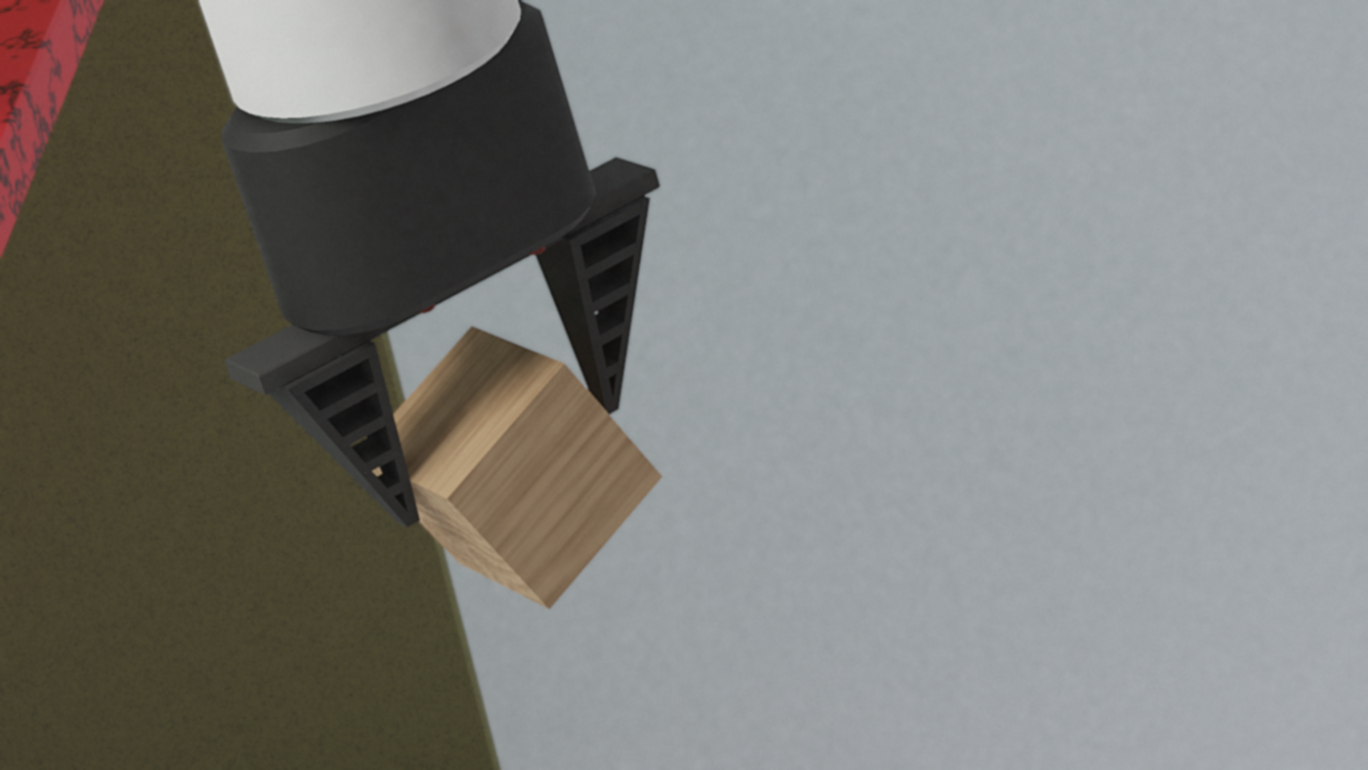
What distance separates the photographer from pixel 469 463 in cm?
91.3

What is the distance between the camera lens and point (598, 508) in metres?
0.935

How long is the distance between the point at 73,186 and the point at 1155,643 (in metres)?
0.755

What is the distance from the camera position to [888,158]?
2991 mm

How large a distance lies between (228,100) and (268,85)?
3.903 feet

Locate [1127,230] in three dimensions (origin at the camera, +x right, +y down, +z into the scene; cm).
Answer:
(34.5, -12.1, 280.9)

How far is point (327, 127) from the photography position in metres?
0.868

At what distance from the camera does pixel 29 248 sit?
2094 mm

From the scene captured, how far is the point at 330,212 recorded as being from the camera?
2.869 ft

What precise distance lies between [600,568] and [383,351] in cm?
44.6

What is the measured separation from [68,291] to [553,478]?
1229 millimetres

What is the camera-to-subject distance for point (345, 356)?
2.945 ft

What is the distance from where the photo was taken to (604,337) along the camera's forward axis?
3.101 ft

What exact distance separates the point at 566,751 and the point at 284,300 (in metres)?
1.468

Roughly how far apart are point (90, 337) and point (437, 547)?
0.246 m

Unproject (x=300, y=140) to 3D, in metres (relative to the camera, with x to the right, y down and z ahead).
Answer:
(-0.092, -0.059, 0.868)

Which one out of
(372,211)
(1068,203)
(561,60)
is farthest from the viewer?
(561,60)

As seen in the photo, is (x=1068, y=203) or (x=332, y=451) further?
(x=1068, y=203)

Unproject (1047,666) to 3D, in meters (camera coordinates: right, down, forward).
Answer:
(0.234, 0.182, 2.324)

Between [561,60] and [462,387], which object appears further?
[561,60]

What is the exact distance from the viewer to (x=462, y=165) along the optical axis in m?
0.888

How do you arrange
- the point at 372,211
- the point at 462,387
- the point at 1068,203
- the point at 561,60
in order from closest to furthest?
the point at 372,211, the point at 462,387, the point at 1068,203, the point at 561,60
